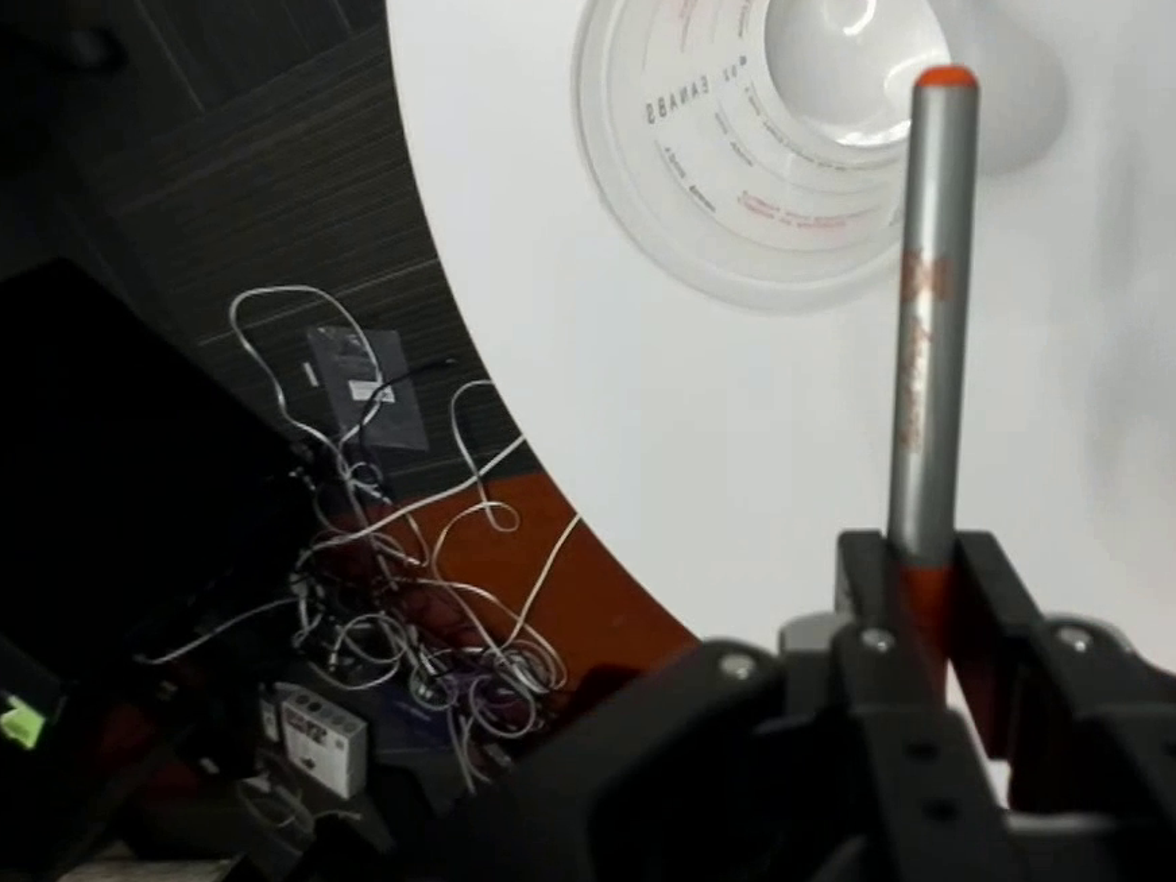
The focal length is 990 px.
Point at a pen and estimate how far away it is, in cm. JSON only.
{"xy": [935, 322], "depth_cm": 15.6}
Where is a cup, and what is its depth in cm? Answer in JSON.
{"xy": [701, 174], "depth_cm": 27.7}
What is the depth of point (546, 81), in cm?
35.0
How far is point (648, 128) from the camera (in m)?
0.261
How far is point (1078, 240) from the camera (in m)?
0.318
